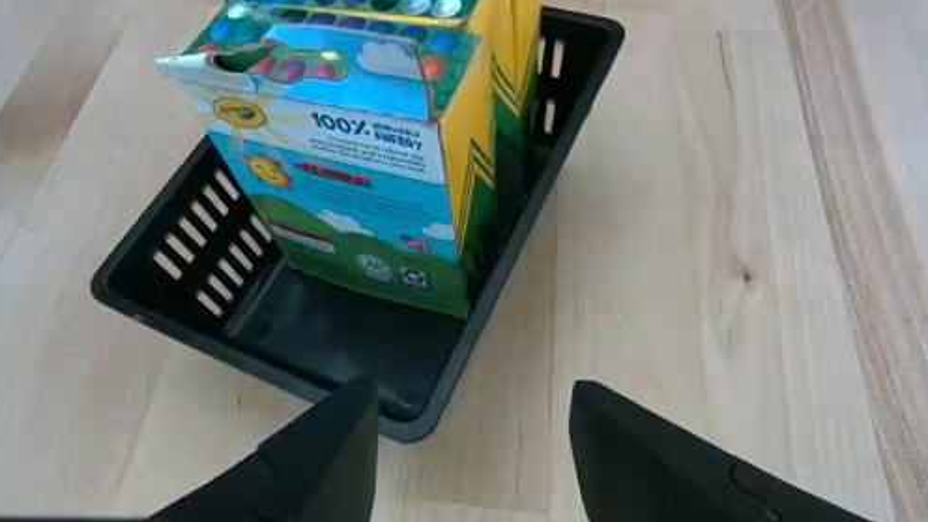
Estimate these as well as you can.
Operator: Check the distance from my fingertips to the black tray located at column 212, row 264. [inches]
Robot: Around 5.3 inches, I'd say.
